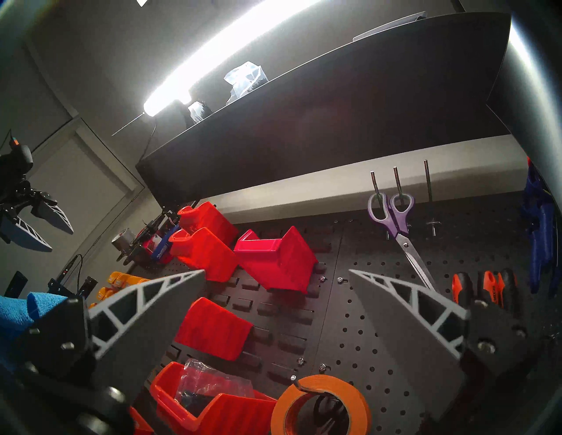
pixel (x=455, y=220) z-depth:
0.353 m
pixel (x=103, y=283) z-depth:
1.646 m
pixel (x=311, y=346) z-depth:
0.331 m
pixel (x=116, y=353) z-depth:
0.051 m
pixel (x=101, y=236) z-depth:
2.007 m
